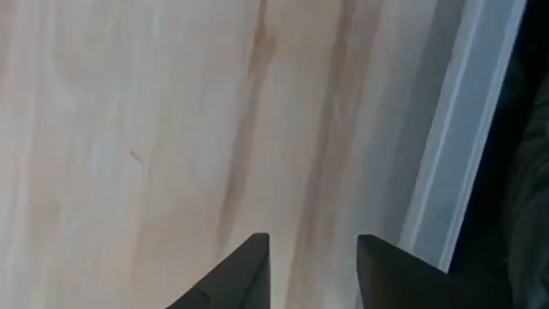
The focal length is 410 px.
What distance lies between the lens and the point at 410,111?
0.24m

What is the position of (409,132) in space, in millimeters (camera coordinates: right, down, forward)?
(78, -12, 240)

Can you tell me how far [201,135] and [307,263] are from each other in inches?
3.72

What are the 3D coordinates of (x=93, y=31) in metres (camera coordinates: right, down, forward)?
(-0.102, -0.070, 0.235)

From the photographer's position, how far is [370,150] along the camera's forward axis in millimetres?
238

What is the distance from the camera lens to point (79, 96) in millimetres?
232

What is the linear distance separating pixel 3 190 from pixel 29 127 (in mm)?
38

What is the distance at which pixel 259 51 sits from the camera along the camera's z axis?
240 mm

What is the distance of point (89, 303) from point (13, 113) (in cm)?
11.4

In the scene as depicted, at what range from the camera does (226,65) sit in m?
0.24

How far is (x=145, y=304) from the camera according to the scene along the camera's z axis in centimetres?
22.5

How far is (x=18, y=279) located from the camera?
0.22 meters

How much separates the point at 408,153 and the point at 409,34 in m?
0.07

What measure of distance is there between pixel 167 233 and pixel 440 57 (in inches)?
7.34

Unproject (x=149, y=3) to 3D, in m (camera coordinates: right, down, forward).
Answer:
(-0.071, -0.086, 0.238)

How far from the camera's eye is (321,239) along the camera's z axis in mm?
233

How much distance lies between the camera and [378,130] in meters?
0.24

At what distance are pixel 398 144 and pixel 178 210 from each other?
0.13 m
